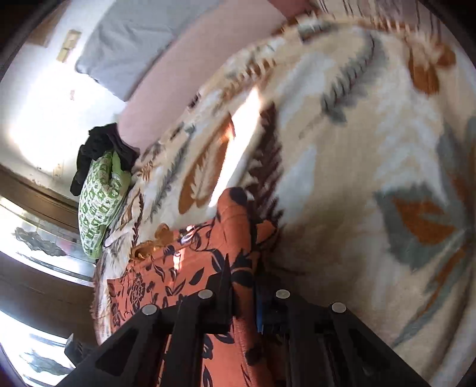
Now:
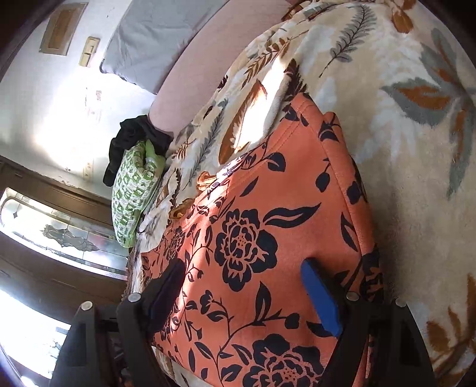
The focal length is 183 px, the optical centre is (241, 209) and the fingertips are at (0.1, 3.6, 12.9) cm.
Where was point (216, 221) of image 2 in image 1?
[170, 295]
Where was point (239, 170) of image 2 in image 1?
[189, 248]
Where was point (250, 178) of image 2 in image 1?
[197, 265]
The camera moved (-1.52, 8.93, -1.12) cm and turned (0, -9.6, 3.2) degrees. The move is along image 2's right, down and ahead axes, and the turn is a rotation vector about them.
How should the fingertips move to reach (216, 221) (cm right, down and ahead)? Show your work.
In image 1: (170, 295)
Lens distortion: too large to triangulate
Depth ≈ 20.2 cm
Right of the camera = (x - centre x) * depth / focal length = (216 - 241) * 20.2 / 183 = -2.8 cm
Down from the camera = (y - centre y) * depth / focal length = (221 - 209) * 20.2 / 183 = 1.3 cm
Offset = (right, down, depth) - fingertips = (-2.8, 1.3, 20.2) - (0.1, 3.6, 12.9) = (-2.9, -2.3, 7.3) cm
Between the fingers? no
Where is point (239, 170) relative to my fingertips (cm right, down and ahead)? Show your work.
In image 1: (189, 248)
Lens distortion: small
Corrected for the turn = (189, 248) rotated by (0, 9.6, -3.2) degrees = (223, 249)
Parallax in y = 249 - 170 = 79 px
Pixels from centre = 249 - 209 = 40 px
Depth = (focal length * move down - pixels from centre * move ahead) / parallax = (183 * 8.93 - 40 * (-1.12)) / 79 = (1634.19 - (-44.8)) / 79 = 1678.99 / 79 = 21.3 cm
Right of the camera = (x - centre x) * depth / focal length = (239 - 241) * 21.3 / 183 = -0.2 cm
Down from the camera = (y - centre y) * depth / focal length = (170 - 209) * 21.3 / 183 = -4.5 cm
Offset = (right, down, depth) - fingertips = (-0.2, -4.5, 21.3) - (0.1, 3.6, 12.9) = (-0.3, -8.1, 8.4) cm
Between the fingers? no
